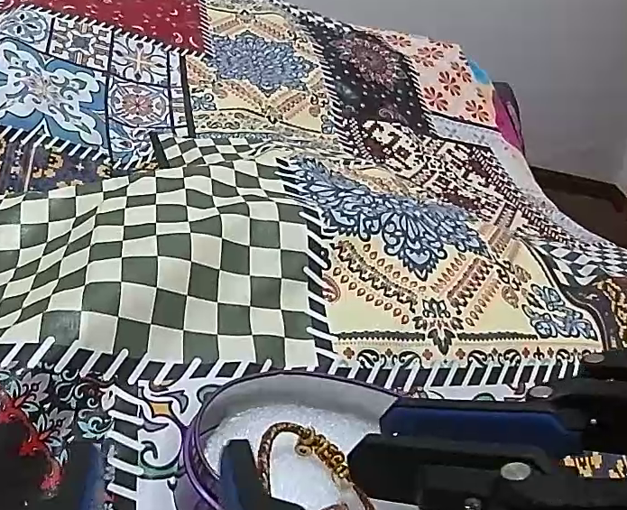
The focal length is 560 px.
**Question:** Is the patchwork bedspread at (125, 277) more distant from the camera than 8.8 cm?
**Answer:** yes

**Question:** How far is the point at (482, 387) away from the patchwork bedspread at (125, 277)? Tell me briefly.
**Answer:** I'd say 17.1 cm.

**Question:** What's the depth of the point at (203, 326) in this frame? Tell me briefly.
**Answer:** Around 22.5 cm.

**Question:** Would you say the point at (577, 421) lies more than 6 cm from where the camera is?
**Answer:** yes

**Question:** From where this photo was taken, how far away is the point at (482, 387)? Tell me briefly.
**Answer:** It's about 25.3 cm away.

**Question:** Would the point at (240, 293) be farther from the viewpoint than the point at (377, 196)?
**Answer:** no

